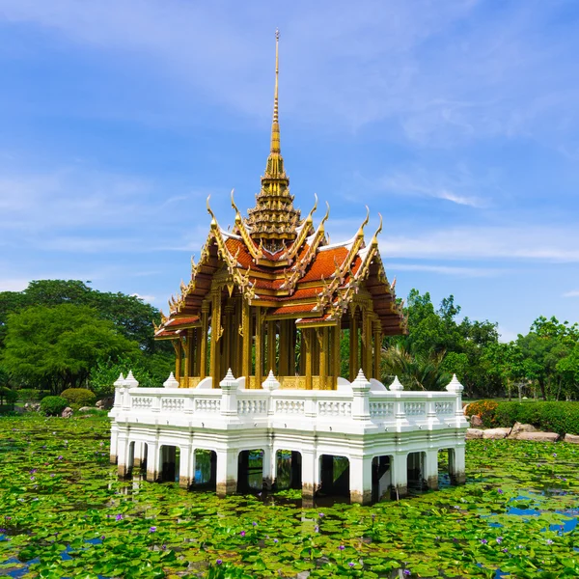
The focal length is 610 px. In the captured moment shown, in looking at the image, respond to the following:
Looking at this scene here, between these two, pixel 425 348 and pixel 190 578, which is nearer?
pixel 190 578

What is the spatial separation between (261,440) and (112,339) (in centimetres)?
4125

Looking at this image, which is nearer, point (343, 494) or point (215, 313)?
point (343, 494)

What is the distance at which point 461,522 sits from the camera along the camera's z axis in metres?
11.0

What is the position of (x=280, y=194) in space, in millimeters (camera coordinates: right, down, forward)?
(-277, -2870, 18453)

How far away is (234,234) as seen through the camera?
61.9ft

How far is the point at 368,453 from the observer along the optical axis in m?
12.1

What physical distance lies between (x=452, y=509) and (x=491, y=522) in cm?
126

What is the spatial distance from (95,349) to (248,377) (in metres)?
37.3

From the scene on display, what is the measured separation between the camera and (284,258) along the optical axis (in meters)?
17.1

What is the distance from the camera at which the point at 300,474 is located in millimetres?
16453

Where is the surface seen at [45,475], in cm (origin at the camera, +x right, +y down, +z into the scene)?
(-636, 485, 1595)

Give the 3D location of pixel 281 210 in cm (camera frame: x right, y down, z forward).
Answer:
(-25, -235, 1830)

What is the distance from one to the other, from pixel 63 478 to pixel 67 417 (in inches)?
1019

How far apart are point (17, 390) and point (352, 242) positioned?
53.9 meters

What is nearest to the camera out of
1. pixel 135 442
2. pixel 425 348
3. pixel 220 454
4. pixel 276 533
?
pixel 276 533

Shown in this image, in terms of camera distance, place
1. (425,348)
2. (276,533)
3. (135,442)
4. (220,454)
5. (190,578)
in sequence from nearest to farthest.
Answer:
(190,578), (276,533), (220,454), (135,442), (425,348)

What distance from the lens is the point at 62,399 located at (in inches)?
1629

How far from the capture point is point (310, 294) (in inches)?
605

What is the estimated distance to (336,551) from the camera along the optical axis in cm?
905

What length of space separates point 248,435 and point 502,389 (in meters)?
59.0

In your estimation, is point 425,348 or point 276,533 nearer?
point 276,533

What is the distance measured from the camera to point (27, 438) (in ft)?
84.5
